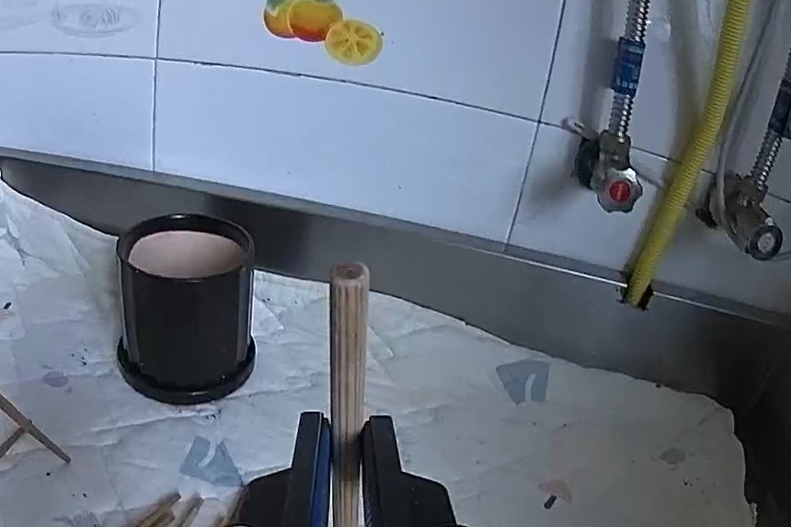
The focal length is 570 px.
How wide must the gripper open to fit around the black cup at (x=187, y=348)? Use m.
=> ~0.10 metres.
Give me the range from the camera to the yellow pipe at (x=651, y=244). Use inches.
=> ~17 inches.
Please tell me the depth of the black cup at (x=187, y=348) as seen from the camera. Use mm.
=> ~396 millimetres.
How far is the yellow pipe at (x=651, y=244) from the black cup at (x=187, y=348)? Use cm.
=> ~38 centimetres.
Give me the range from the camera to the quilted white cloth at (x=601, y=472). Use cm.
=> ~39 centimetres.
